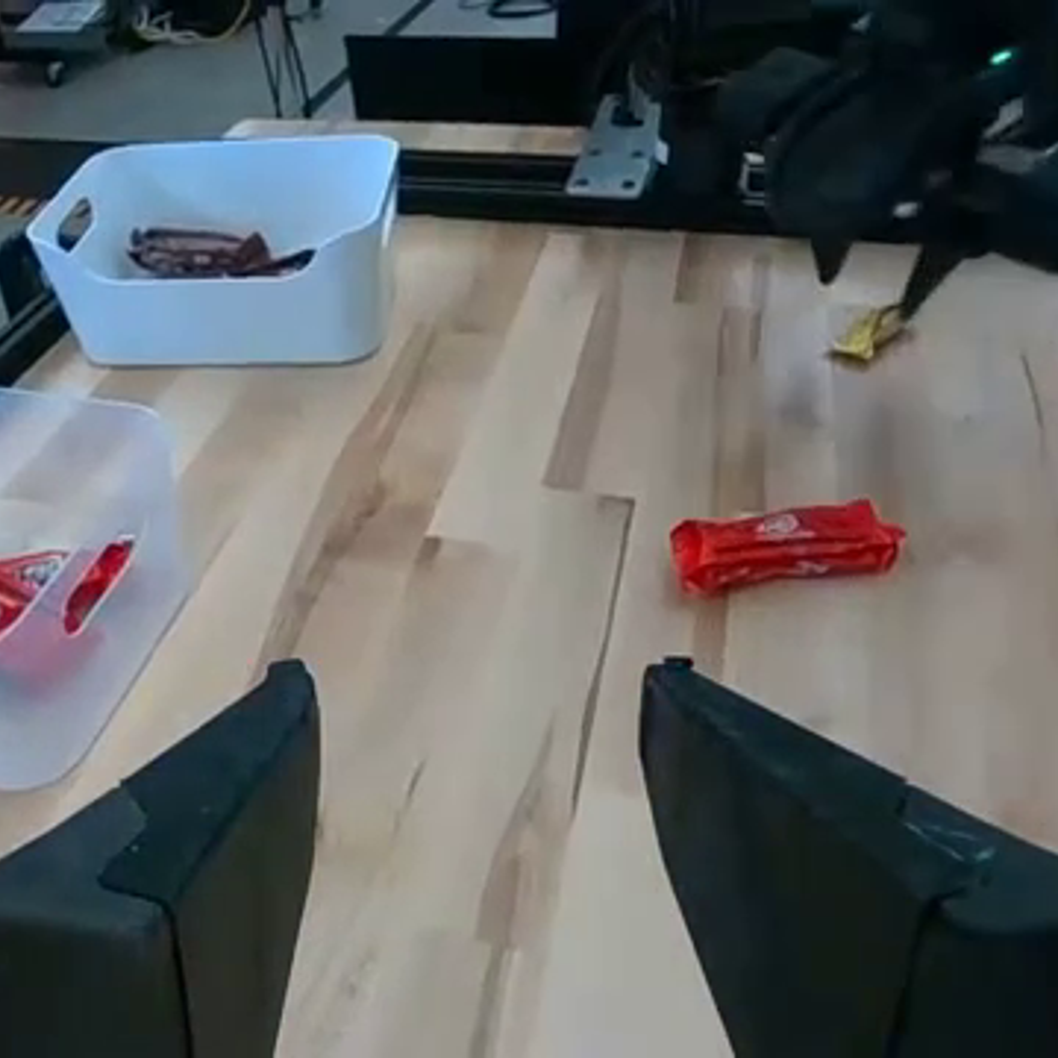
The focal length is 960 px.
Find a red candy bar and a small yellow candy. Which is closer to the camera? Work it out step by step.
Red candy bar: at (809, 542), depth ≈ 38.6 cm
Small yellow candy: at (874, 327), depth ≈ 51.1 cm
Comparison: 38.6 < 51.1
Answer: red candy bar
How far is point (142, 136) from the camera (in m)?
3.373
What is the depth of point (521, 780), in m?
0.332
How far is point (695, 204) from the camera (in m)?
0.621
